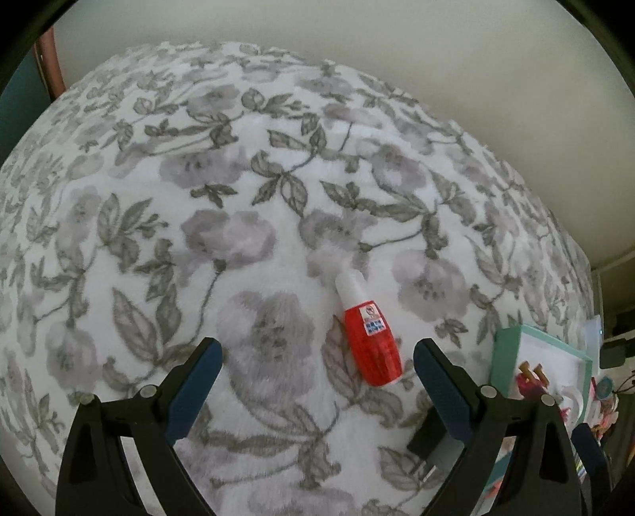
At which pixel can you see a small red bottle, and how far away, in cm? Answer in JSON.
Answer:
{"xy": [371, 343], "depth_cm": 13.6}

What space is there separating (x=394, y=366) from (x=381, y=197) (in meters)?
0.133

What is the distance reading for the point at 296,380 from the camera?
139 mm

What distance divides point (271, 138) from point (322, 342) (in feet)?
0.580

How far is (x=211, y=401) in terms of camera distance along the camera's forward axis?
0.409ft

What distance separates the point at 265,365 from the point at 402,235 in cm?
14.0

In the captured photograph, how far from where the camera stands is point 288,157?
7.16 inches

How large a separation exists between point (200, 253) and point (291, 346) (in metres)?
0.086

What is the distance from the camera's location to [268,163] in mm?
178

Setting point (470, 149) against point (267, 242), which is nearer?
point (267, 242)

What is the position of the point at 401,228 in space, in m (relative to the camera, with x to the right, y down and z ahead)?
(0.069, -0.036, 0.187)

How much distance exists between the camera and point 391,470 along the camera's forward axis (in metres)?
0.127

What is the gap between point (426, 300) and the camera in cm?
17.3

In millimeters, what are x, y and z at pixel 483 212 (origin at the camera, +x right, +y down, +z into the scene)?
(172, -62, 203)

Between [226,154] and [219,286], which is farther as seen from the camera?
[226,154]

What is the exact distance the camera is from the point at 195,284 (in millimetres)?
145

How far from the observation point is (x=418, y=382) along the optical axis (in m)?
0.152

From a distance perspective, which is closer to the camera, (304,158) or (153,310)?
(153,310)
